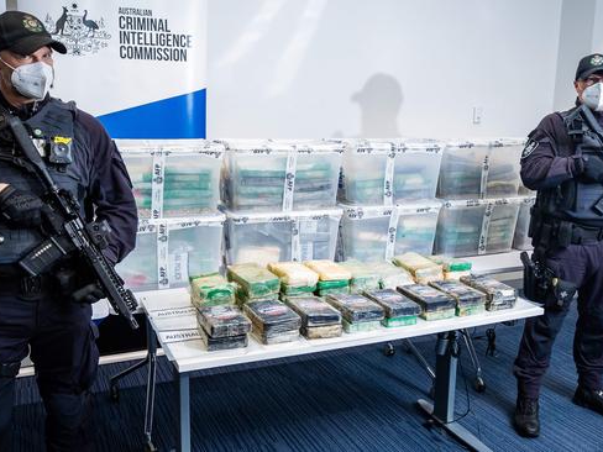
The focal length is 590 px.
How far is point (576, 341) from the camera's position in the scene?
3.00 meters

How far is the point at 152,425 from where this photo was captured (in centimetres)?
279

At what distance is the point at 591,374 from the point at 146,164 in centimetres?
243

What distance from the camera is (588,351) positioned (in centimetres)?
297

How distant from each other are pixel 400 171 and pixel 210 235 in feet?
3.49

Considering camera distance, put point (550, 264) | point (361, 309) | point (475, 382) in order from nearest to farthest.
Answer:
1. point (361, 309)
2. point (550, 264)
3. point (475, 382)

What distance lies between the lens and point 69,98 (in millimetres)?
2907

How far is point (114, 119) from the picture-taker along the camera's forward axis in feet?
9.91

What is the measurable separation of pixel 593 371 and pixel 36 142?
2759mm

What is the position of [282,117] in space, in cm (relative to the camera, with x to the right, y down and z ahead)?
(-12, -70, 380)

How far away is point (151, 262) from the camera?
277 centimetres

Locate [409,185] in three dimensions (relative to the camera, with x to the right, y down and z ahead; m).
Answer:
(0.58, -0.22, 3.17)

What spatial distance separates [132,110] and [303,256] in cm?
116

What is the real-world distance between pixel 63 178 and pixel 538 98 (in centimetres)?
399

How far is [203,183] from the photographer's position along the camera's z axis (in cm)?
277

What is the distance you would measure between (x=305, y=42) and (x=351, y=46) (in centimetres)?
34

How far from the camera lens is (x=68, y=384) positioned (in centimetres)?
202

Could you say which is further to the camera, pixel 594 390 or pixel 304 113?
pixel 304 113

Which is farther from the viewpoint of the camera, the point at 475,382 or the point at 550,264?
the point at 475,382

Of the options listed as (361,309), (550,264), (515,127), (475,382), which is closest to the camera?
(361,309)

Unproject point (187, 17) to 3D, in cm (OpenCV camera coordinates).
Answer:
(-60, -109, 308)

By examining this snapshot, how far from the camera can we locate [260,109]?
372 cm
